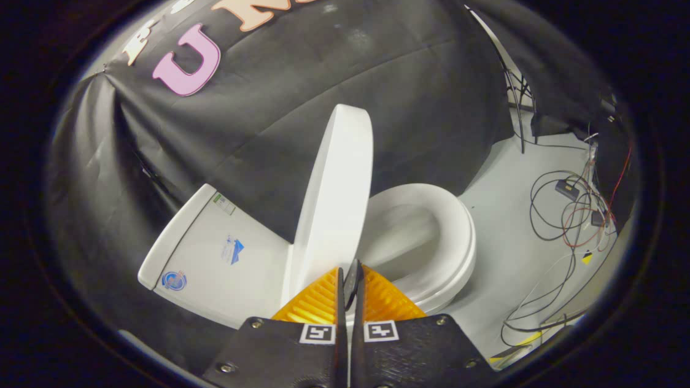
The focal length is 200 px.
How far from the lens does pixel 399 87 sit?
0.165 m

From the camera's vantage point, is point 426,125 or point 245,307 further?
point 426,125

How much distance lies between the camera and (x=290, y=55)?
0.145 m

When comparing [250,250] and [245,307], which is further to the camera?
[250,250]

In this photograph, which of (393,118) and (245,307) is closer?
(245,307)

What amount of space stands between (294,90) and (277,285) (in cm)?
19.7

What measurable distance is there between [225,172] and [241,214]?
0.096 m

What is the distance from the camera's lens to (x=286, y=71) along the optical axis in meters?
0.155

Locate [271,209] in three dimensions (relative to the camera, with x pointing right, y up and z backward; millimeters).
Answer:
(-95, -23, -246)

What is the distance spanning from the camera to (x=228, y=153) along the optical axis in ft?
0.654

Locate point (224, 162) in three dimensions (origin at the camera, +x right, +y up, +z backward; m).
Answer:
(-0.142, 0.043, -0.204)

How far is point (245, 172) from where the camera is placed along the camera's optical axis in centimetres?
21.4

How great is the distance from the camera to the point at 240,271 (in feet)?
0.371

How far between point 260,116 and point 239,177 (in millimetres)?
87

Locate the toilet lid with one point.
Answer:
(336, 198)

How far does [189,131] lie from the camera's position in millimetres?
177

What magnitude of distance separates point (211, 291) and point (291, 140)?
0.171m

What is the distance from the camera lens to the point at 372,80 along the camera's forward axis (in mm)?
161
